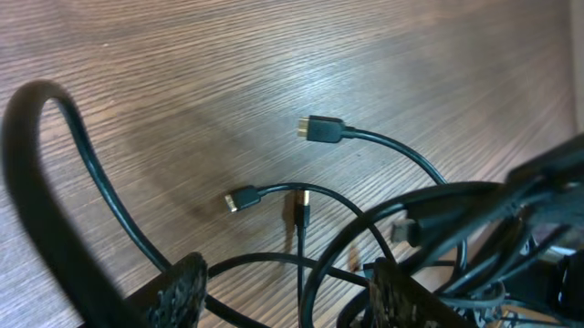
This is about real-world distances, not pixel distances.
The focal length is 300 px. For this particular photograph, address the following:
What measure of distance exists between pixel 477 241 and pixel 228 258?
0.41 metres

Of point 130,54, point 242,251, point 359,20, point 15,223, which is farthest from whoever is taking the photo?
point 359,20

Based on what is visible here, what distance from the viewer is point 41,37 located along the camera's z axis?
0.515 feet

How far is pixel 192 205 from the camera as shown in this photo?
20.6 centimetres

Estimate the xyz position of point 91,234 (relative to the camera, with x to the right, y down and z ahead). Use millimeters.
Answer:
(-119, 41, 173)

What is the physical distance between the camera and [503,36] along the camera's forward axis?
0.47 m

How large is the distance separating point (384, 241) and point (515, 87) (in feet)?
1.31

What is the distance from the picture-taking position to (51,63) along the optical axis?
159 millimetres

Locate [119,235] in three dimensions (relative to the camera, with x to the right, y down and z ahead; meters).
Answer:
(-0.107, 0.044, 0.182)

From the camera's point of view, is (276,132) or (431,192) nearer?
(431,192)

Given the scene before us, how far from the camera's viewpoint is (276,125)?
0.792 ft

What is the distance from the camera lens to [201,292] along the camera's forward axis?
3.57 inches

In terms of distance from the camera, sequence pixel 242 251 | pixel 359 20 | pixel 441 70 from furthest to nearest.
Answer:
pixel 441 70
pixel 359 20
pixel 242 251

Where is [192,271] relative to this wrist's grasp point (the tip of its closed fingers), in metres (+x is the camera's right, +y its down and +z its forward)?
(-0.027, -0.003, -0.011)

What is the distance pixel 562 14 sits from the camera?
2.009ft

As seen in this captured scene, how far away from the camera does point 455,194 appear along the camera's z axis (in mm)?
108

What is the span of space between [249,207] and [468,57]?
0.38 metres

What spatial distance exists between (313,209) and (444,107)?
0.24 metres

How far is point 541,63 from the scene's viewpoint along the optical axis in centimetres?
56.4

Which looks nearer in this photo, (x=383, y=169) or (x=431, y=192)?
(x=431, y=192)

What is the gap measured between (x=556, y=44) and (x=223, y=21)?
72.6 centimetres

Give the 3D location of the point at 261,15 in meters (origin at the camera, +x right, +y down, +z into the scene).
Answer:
(-0.024, -0.117, 0.229)

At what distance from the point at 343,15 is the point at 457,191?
226 millimetres

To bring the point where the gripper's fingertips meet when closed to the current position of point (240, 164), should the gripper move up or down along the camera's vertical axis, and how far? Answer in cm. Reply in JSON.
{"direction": "up", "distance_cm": 3.4}

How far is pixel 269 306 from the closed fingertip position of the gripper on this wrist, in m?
0.17

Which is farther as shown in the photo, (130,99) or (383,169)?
(383,169)

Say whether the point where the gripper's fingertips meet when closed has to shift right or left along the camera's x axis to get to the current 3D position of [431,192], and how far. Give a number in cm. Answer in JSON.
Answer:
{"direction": "right", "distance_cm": 5.2}
